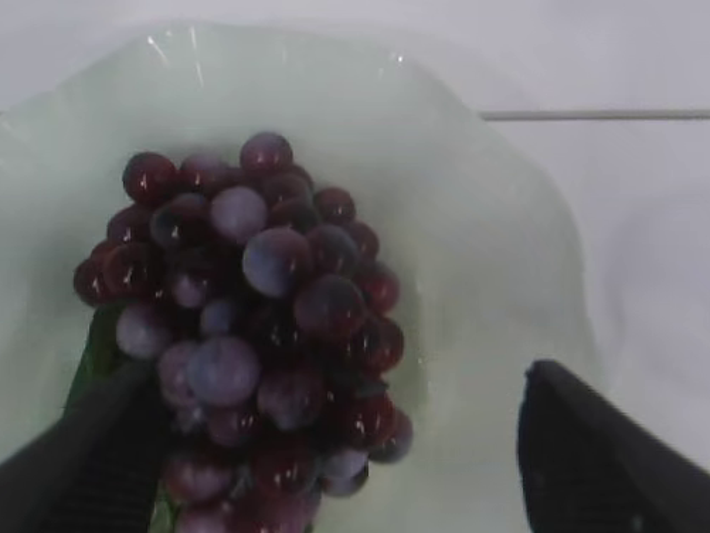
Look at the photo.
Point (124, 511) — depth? 10.2cm.
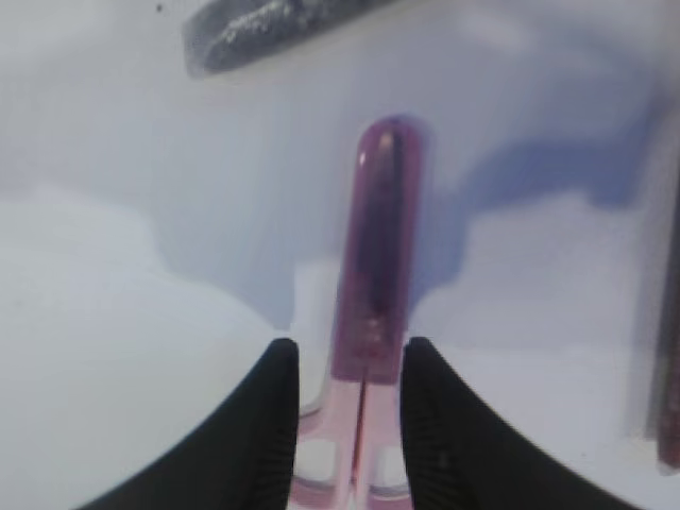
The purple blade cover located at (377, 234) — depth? 12.6cm.
